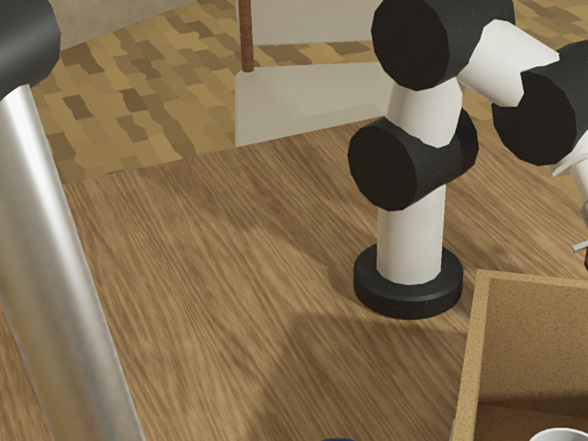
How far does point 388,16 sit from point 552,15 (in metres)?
2.99

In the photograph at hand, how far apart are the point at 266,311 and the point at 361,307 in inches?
4.62

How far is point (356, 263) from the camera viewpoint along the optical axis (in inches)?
50.13

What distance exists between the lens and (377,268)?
4.123 ft

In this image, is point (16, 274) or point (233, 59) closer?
point (16, 274)

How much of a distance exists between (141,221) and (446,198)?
0.44m

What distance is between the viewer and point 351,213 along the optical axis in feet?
4.72

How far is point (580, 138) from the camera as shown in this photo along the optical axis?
3.385 feet

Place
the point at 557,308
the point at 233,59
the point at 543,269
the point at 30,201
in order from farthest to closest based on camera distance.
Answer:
1. the point at 233,59
2. the point at 543,269
3. the point at 557,308
4. the point at 30,201

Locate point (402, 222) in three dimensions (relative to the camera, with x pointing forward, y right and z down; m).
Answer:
(1.185, 0.128, 0.003)

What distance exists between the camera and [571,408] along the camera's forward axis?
3.501 ft

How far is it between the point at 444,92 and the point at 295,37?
1.26m

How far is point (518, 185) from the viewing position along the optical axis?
1494 millimetres

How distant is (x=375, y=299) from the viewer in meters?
1.23

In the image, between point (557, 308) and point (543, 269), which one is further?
point (543, 269)

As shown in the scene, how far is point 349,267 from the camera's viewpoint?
1.32 meters

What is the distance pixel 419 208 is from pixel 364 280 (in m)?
0.13

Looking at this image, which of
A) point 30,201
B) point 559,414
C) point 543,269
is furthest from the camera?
point 543,269

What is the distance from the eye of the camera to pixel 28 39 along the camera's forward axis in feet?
1.60

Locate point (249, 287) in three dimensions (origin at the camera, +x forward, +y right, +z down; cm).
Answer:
(129.3, -5.7, 8.5)

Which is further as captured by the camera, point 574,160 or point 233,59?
point 233,59

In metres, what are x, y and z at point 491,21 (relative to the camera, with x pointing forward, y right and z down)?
(1.042, 0.204, -0.205)

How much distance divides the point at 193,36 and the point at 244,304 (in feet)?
8.64
